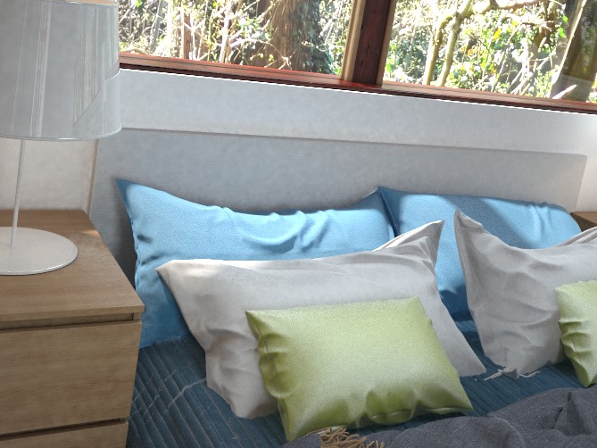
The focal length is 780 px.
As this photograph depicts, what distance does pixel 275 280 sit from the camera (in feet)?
6.29

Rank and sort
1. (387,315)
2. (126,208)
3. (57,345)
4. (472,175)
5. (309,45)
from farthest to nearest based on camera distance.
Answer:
1. (472,175)
2. (309,45)
3. (126,208)
4. (387,315)
5. (57,345)

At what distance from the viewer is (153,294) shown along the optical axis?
1.98m

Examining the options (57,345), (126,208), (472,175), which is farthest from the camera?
(472,175)

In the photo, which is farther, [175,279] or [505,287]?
[505,287]

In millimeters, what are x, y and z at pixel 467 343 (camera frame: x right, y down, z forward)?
(446, 312, 2082)

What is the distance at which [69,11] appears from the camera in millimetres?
1543

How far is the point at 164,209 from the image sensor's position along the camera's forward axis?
2055mm

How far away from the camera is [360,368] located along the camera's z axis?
1.71 metres

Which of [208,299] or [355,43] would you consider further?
[355,43]

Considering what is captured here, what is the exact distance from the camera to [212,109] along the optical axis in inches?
88.9

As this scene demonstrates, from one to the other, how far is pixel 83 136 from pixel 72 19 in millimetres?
240

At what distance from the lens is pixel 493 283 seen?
7.31 ft

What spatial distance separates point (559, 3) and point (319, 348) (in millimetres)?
1868

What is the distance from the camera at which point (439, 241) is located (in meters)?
2.43

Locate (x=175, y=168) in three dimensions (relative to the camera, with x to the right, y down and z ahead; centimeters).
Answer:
(-35, -16, 223)

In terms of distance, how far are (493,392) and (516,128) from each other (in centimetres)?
116

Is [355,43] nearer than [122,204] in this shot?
No

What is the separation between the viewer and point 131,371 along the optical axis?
1.70 metres

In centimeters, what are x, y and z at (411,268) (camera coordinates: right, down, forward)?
(30, 12, 210)

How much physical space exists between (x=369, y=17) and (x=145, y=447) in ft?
4.92

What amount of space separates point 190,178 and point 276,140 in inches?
11.0

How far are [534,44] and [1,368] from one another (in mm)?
2190
